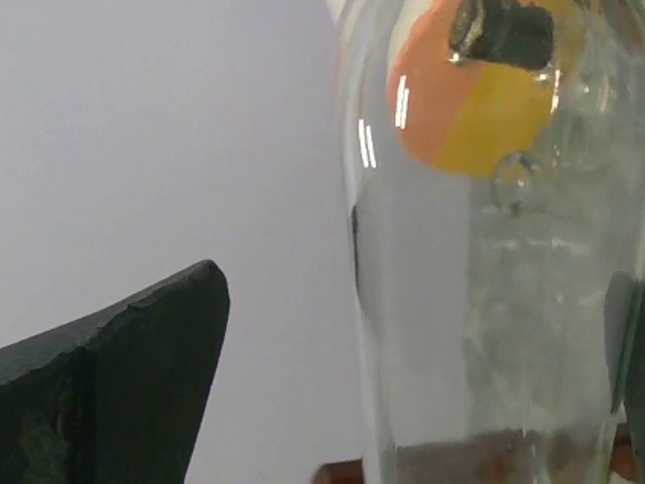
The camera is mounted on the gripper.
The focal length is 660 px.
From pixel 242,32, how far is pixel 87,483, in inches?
23.3 inches.
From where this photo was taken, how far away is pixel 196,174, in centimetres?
62.8 centimetres.
